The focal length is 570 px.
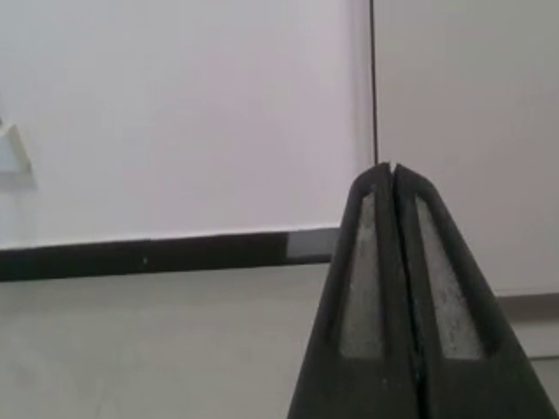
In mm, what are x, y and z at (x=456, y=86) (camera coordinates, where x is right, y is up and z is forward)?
(167, 116, 525)

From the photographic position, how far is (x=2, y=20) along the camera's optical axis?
0.767 meters

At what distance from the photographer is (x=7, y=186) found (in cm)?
89.1

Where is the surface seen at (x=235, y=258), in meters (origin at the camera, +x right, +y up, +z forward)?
(-0.067, -0.078, 0.929)

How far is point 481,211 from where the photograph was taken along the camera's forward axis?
23.71 inches

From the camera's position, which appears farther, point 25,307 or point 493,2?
point 25,307

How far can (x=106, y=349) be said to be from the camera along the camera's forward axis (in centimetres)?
84.7

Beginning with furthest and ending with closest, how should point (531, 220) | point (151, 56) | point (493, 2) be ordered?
1. point (151, 56)
2. point (531, 220)
3. point (493, 2)

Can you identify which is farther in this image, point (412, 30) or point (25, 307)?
point (25, 307)

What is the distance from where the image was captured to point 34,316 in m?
0.917

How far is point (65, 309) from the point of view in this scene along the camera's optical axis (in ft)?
3.014

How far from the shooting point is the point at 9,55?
31.12 inches

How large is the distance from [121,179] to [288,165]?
246mm

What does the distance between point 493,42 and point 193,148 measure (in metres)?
0.468

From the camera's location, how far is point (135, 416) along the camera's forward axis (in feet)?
2.473

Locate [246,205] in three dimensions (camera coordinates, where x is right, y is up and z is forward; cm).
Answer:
(-4.8, 0.6, 88.6)

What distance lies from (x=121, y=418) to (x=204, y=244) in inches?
11.00

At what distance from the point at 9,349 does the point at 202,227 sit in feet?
1.059

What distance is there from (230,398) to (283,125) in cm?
37.6

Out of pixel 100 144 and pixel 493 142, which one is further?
pixel 100 144

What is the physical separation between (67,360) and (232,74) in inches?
18.16

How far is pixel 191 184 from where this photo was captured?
87.3 cm

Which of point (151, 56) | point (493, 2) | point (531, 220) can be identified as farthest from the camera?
point (151, 56)
